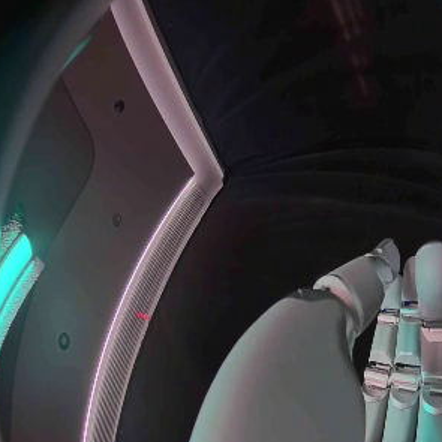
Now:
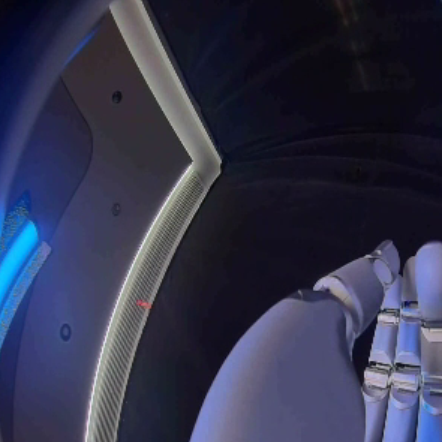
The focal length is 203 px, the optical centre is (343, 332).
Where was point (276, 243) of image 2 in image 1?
[276, 261]
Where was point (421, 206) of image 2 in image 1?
[425, 224]
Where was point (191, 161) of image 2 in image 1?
[192, 173]
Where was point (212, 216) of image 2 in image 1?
[212, 230]
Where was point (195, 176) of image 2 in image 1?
[197, 189]
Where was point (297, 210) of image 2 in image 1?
[298, 227]
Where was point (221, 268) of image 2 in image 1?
[220, 285]
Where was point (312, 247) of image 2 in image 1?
[312, 267]
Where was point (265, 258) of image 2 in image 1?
[265, 276]
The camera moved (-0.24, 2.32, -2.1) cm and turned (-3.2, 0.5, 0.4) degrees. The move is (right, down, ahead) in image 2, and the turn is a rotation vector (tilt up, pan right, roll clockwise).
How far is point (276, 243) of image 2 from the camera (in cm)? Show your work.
Same point in image 1: (276, 261)
Lens distortion: too large to triangulate
Depth by eye ≈ 76.8 cm
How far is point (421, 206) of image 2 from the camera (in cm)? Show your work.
Same point in image 1: (425, 224)
Lens distortion: too large to triangulate
Depth by eye ≈ 63.8 cm
